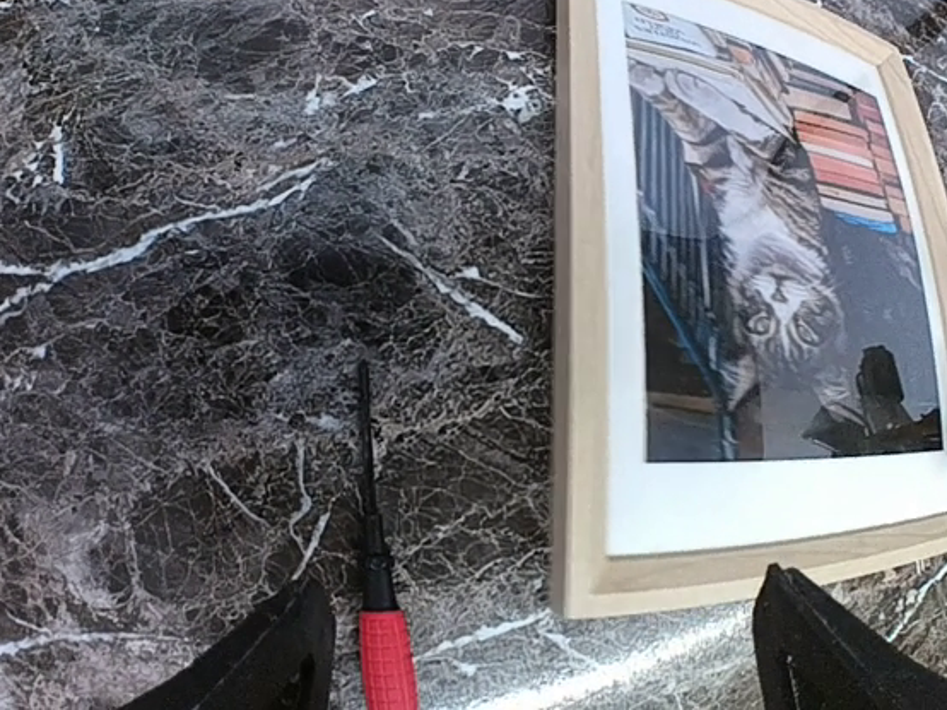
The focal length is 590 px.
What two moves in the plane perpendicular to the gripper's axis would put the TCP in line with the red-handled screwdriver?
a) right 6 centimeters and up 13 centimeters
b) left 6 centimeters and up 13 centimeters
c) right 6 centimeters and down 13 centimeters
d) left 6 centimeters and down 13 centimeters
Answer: d
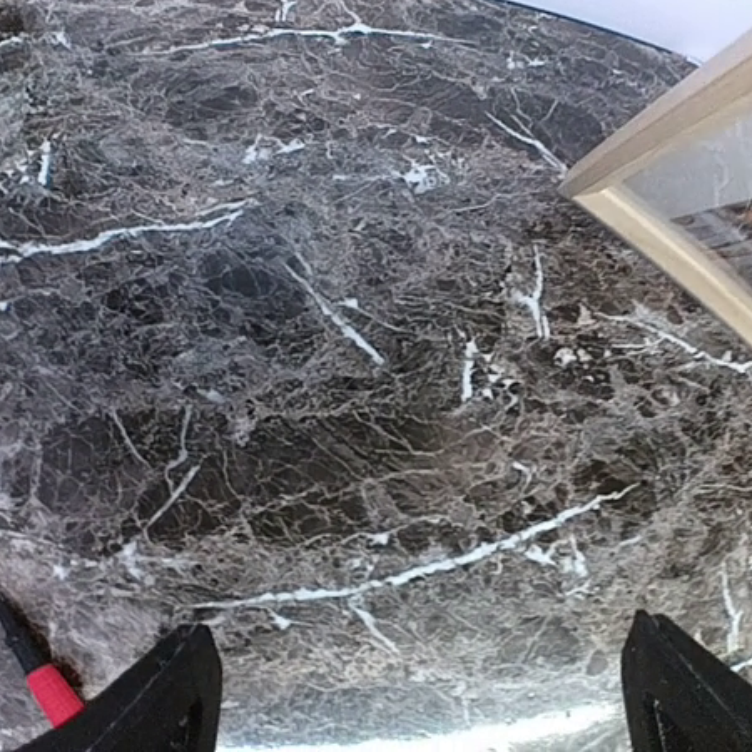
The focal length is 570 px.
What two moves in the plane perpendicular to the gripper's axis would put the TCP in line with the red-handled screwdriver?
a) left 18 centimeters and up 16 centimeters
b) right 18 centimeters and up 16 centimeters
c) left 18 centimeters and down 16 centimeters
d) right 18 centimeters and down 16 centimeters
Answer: c
